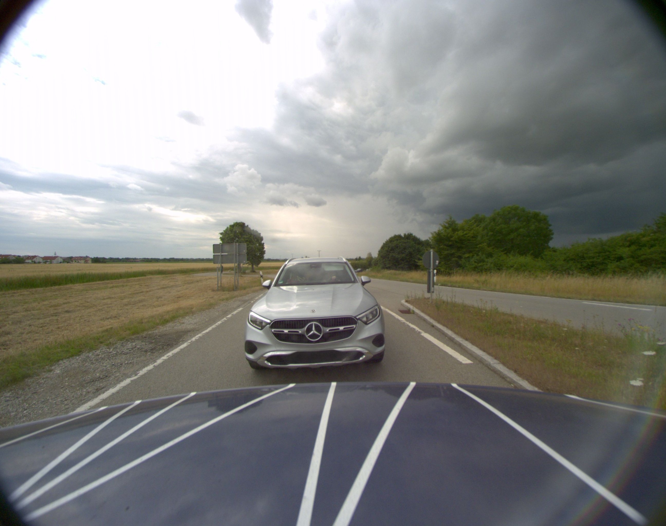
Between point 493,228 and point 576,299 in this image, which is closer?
point 576,299

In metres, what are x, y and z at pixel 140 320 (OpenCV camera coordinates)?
(-6.34, 1.78, 7.64)

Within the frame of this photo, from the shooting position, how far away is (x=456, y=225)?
2497 centimetres

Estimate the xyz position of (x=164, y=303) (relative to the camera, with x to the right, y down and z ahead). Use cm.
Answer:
(-771, 175, 1064)

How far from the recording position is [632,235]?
18924 mm

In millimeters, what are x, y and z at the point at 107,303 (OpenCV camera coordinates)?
(-10489, 1747, 10788)

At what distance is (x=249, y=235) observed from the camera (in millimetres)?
38062

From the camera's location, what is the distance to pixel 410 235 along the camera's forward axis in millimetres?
51726

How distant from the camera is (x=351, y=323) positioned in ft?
9.21

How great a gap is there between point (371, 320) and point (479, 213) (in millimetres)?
38636

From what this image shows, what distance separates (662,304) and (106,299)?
24.5 meters

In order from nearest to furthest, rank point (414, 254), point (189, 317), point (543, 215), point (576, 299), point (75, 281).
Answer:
point (189, 317) → point (576, 299) → point (75, 281) → point (543, 215) → point (414, 254)

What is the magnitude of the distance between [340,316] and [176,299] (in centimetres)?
1257

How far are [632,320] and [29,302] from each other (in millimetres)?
23252

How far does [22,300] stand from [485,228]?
3778cm

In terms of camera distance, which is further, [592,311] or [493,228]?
[493,228]

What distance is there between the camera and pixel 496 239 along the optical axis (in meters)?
26.0

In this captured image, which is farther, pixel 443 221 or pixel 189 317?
pixel 443 221

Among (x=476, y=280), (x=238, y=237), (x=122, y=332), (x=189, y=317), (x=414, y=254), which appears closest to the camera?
(x=122, y=332)

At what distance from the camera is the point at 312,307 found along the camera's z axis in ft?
10.5

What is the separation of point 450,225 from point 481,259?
494 cm

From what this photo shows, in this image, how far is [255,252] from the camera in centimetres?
3845

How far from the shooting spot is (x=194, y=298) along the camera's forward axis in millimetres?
12277
